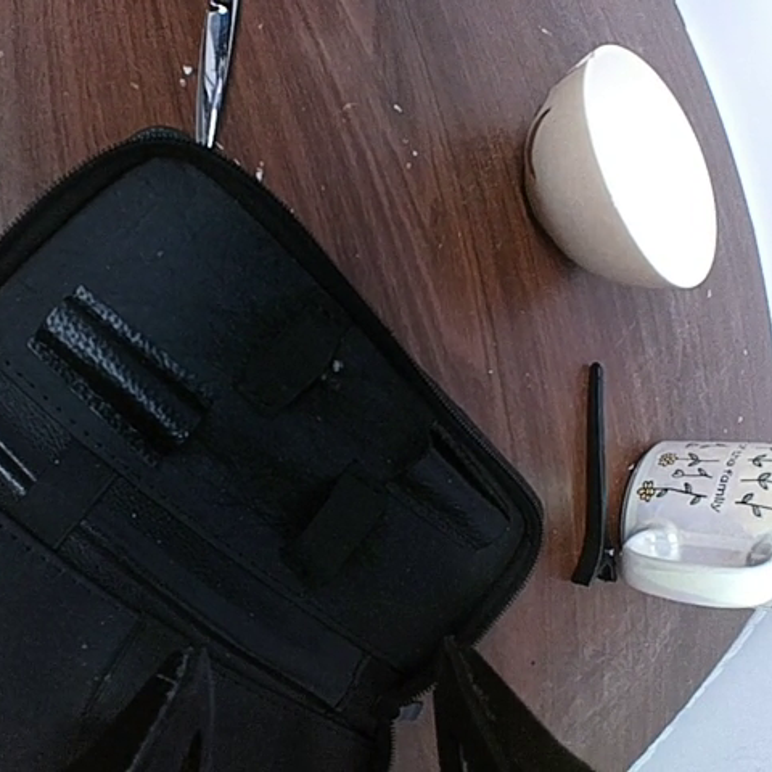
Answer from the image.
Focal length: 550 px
Which half of a mirrored copy of this photo contains the flowered mug, right or left? Left.
Seen from the wrist camera, if the gripper carried a box over to the flowered mug, which way would the gripper move, left or right? Right.
